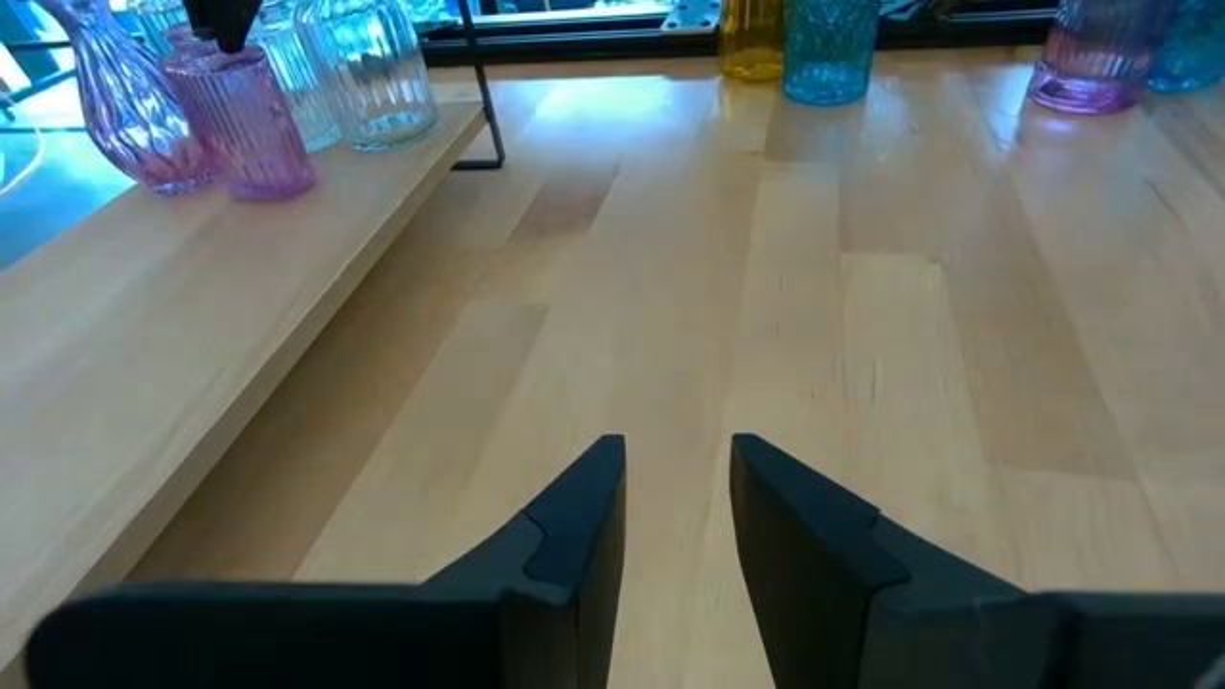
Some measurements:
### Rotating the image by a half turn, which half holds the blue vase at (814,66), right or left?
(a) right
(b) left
b

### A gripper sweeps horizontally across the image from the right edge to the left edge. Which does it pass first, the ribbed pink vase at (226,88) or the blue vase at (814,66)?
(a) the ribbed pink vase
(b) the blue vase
b

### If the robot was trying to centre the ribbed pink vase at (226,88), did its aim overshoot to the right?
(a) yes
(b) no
a

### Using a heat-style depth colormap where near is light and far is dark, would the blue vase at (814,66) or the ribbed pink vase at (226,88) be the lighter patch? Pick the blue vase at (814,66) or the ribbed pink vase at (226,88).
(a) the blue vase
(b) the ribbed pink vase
b

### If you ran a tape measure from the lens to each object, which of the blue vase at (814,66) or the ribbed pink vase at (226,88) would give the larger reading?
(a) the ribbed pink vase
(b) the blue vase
b

